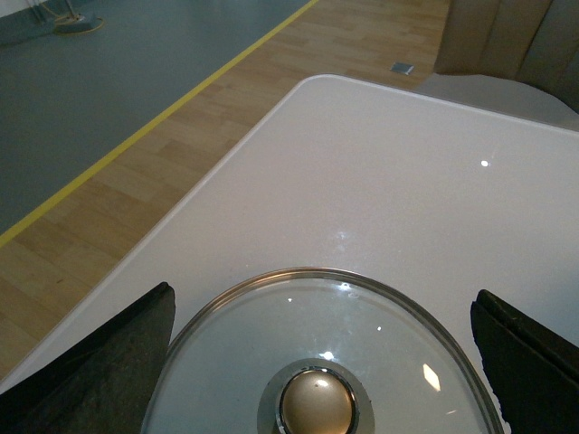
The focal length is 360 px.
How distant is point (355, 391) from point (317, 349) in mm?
83

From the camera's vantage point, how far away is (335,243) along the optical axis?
1.156 ft

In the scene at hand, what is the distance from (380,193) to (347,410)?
260 mm

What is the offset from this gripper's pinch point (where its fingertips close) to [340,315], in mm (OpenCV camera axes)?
(34, 55, 197)

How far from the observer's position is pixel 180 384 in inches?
10.51

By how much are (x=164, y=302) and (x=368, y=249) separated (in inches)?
10.86

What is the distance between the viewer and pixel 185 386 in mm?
266

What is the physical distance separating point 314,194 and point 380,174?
0.276 ft

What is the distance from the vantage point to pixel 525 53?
3.453ft

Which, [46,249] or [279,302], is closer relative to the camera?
[279,302]

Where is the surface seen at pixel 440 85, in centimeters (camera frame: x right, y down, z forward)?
(46.8, -42.4, 110.9)

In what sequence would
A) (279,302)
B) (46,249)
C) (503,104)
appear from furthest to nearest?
(46,249), (503,104), (279,302)

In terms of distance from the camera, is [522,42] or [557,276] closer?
[557,276]

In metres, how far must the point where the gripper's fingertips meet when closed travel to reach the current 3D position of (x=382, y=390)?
0.19

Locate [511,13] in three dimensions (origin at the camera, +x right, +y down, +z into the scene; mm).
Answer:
(615, -579, 988)

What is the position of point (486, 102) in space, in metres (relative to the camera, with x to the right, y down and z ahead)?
(0.567, -0.344, 1.028)

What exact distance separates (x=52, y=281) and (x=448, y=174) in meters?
1.33

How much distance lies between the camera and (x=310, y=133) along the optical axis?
47.7cm

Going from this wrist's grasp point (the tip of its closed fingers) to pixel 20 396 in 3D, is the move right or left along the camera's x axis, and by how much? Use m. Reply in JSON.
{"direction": "left", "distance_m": 0.054}

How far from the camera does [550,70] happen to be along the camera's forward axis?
1.01 metres

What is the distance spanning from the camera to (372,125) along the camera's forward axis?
1.591 feet

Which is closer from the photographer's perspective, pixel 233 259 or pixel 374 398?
pixel 374 398

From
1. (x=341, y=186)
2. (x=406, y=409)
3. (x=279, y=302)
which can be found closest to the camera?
(x=406, y=409)

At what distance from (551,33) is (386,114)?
2.719 ft

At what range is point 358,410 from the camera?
19.0cm

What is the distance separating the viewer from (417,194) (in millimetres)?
396

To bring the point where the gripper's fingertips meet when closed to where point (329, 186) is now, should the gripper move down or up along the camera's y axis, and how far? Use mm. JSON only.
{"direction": "up", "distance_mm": 62}
